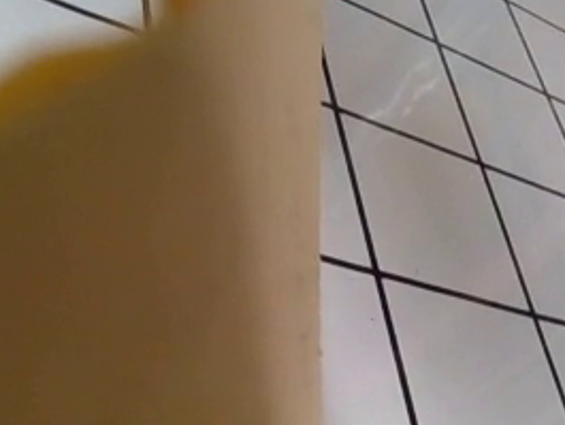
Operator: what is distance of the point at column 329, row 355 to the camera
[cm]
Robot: 31.5
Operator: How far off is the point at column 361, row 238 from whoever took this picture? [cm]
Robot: 37.3
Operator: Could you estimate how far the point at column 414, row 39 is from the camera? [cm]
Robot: 52.3
